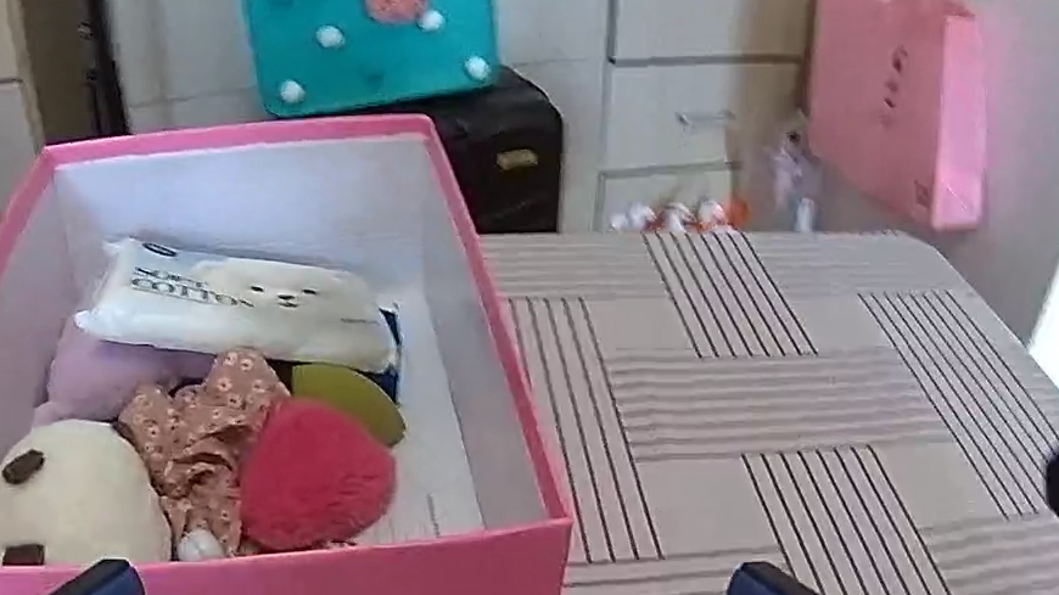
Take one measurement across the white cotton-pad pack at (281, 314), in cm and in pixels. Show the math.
True span ≈ 13.1 cm
Edge pixels: (95, 287), (391, 330)
Span in the image = √((391 - 95)² + (330 - 287)²) = 299 px
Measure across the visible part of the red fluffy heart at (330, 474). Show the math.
True span ≈ 6.1 cm
Edge pixels: (239, 472), (396, 477)
Span in the image = √((396 - 239)² + (477 - 472)²) = 157 px
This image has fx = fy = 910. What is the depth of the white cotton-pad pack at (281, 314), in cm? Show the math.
Depth = focal length · true span / span in the image = 910 · 13.1 / 299 = 39.9 cm
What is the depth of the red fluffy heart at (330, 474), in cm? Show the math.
Depth = focal length · true span / span in the image = 910 · 6.1 / 157 = 35.4 cm
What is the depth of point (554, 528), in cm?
22.2
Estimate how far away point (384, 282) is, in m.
0.48
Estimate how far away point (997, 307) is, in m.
0.90
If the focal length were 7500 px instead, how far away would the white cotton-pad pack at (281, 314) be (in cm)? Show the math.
Depth = focal length · true span / span in the image = 7500 · 13.1 / 299 = 328.6 cm
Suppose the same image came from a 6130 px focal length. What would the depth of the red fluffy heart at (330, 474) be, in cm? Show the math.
Depth = focal length · true span / span in the image = 6130 · 6.1 / 157 = 238.2 cm
